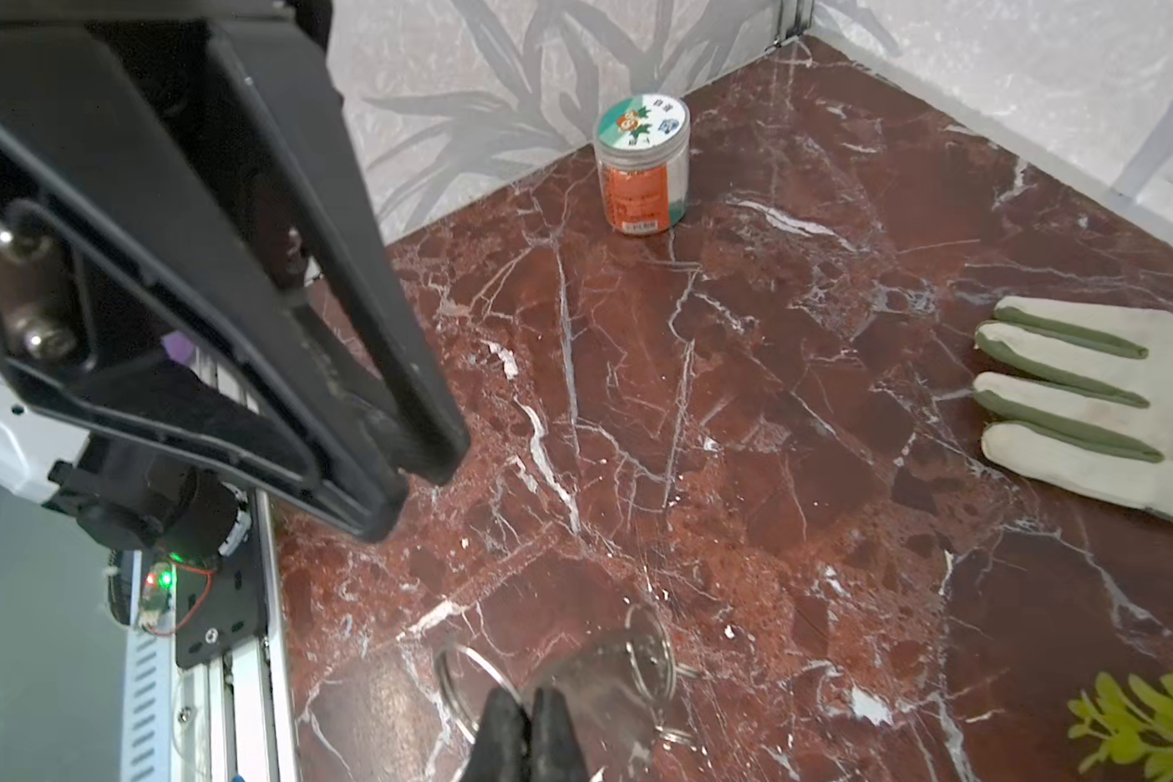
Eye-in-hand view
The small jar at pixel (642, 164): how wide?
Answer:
8.1 cm.
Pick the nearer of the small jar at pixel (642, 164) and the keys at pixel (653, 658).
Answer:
The keys.
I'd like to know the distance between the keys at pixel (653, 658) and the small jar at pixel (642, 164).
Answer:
36.6 cm.
